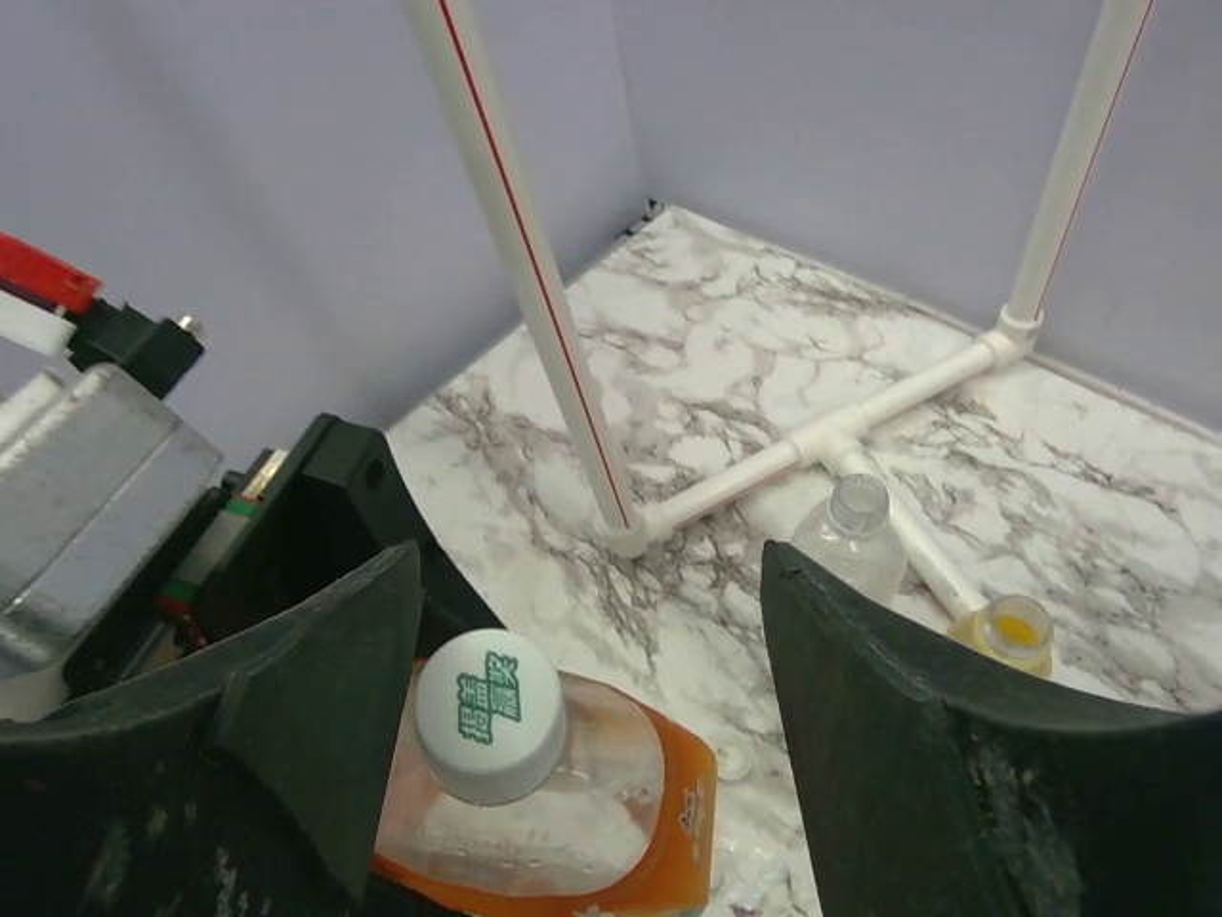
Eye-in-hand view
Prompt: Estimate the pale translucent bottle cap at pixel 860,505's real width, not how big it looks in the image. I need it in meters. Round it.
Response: about 0.03 m

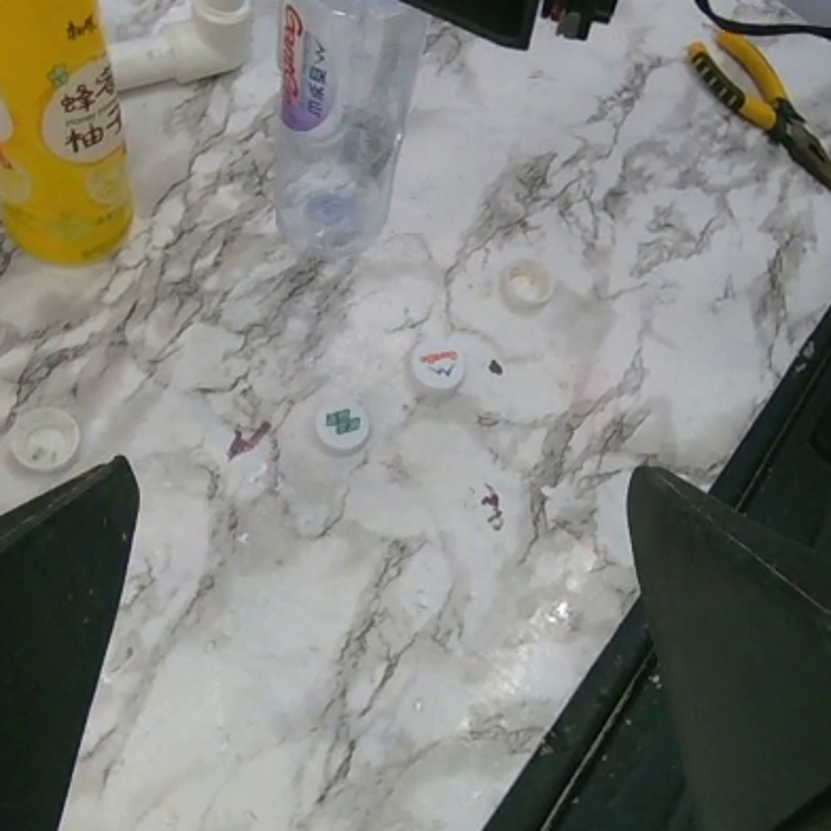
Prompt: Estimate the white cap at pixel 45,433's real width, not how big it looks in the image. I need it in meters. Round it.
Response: about 0.03 m

